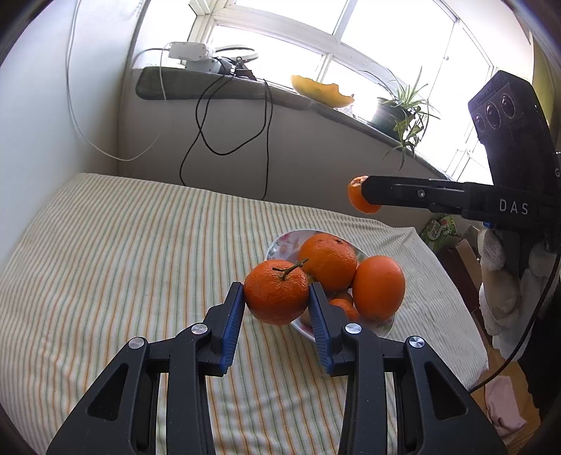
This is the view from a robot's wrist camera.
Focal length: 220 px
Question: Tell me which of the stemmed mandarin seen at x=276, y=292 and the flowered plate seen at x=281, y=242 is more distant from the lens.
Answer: flowered plate

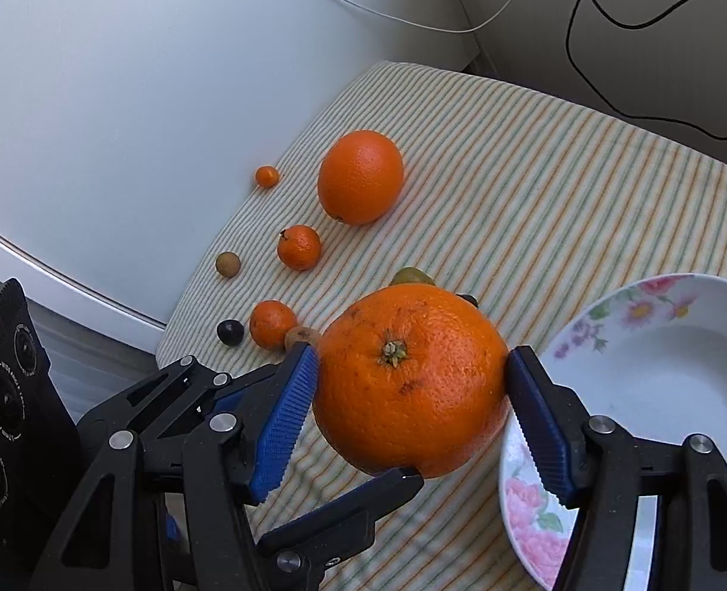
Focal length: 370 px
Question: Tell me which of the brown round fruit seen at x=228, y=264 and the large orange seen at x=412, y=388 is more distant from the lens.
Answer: brown round fruit

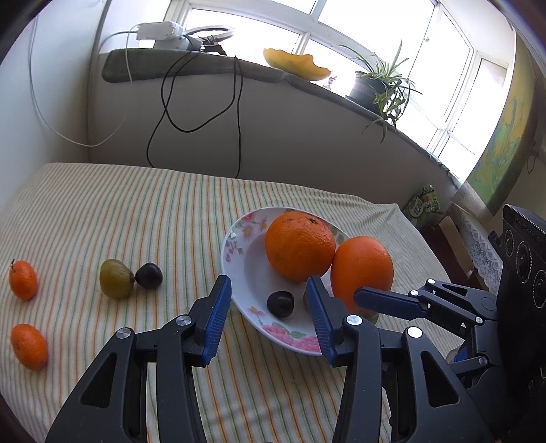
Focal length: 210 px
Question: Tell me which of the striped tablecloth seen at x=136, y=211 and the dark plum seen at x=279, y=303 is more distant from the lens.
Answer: striped tablecloth

